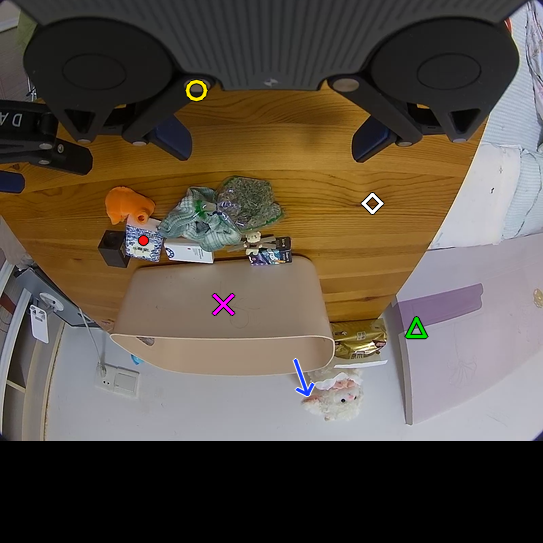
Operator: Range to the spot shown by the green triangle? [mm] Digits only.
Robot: 577
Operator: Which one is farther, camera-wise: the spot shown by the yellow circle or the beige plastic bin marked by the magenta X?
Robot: beige plastic bin marked by the magenta X
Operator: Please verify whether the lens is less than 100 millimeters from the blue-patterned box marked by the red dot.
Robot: No
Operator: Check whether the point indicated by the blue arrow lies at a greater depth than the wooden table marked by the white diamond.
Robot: Yes
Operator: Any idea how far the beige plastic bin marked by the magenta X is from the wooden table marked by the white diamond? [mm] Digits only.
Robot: 198
